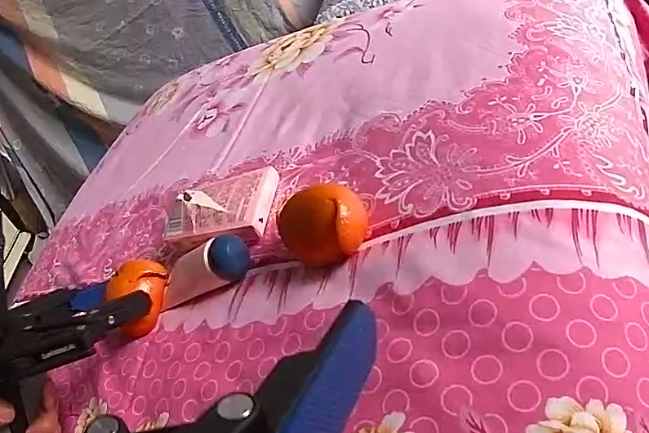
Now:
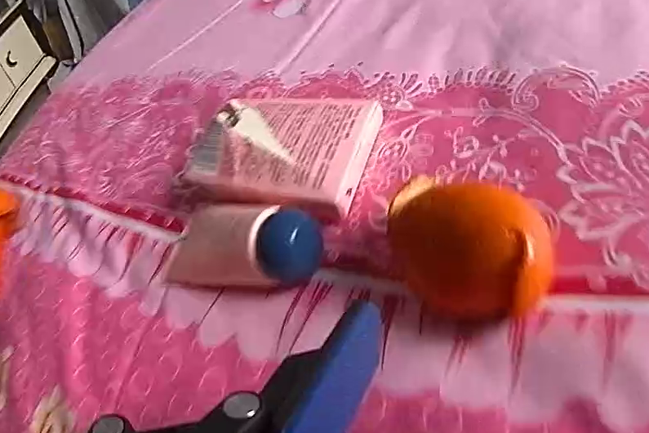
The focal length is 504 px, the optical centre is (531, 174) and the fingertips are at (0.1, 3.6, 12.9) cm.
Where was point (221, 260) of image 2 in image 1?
[191, 279]
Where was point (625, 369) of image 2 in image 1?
[407, 262]
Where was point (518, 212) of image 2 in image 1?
[338, 192]
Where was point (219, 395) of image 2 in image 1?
[197, 354]
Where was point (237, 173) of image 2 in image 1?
[194, 227]
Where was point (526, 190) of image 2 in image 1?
[359, 190]
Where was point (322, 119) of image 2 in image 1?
[241, 184]
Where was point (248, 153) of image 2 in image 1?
[199, 213]
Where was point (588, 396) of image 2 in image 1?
[388, 282]
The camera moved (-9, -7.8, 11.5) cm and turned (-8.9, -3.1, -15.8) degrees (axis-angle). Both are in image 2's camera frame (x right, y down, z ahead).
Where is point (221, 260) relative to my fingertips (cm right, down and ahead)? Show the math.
In image 1: (191, 279)
Lens distortion: too large to triangulate
Depth by eye ≈ 19.2 cm
Right of the camera ≈ -13.9 cm
Down from the camera ≈ 3.8 cm
From the fingertips = (right, down, depth) − fingertips = (-13.9, 3.8, 19.2) − (0.1, 3.6, 12.9) = (-14.0, 0.2, 6.3) cm
Would closing now pinch that exact spot? no
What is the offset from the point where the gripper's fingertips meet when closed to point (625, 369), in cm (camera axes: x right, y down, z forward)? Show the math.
In image 1: (407, 262)
Lens distortion: large, but it mostly cancels out here
Corrected for the turn = (407, 262) rotated by (8.9, 3.1, 15.8) degrees = (428, 151)
Disparity in y = 151 − 369 = -218 px
Pixels from centre = 151 − 174 = -23 px
Depth = (focal length × move down − pixels from centre × move ahead) / disparity = (504 × (-7.8) − (-23) × 11.5) / (-218) = (-3931.2 − (-264.5)) / (-218) = -3666.7 / (-218) = 16.8 cm
Right of the camera ≈ 3.3 cm
Down from the camera ≈ 6.9 cm
From the fingertips = (right, down, depth) − fingertips = (3.3, 6.9, 16.8) − (0.1, 3.6, 12.9) = (3.2, 3.3, 3.9) cm
Would closing now pinch that exact spot? no
